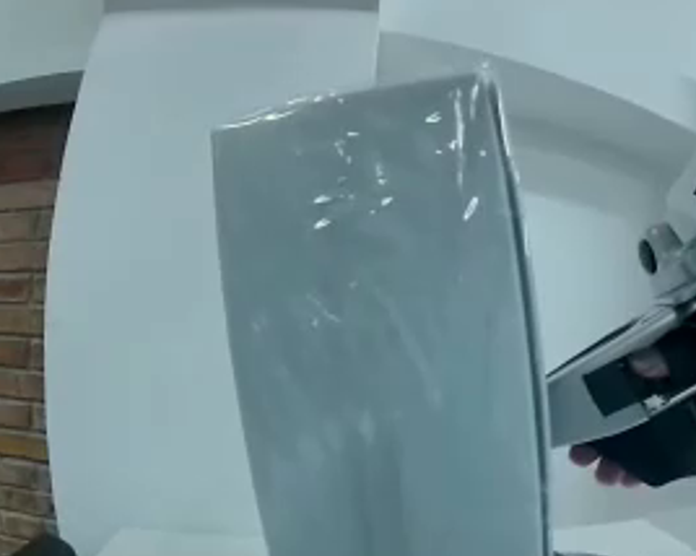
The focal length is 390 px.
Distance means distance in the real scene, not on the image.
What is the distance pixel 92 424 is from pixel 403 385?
546 millimetres

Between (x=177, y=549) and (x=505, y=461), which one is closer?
(x=505, y=461)

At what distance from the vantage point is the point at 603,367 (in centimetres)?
11.9

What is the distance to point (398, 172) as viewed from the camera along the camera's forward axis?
69 mm

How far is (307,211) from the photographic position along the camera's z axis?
0.072m

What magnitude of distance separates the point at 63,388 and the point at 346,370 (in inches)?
21.94

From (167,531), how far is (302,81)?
0.606m

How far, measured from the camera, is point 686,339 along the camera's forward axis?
10.9cm

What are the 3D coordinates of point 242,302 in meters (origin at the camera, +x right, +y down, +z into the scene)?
(-0.019, 0.004, 0.072)

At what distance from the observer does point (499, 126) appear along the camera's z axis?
6.7cm

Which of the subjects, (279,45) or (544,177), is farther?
(544,177)

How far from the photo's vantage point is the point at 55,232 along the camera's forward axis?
48.6 cm

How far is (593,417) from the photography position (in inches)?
4.74

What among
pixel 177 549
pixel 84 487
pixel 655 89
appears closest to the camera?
pixel 177 549

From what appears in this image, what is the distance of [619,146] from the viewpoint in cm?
70.8

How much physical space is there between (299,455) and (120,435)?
1.661 feet

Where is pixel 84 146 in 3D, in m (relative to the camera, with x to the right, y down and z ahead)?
(-0.355, -0.190, 0.500)

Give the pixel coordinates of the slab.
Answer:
(401,445)
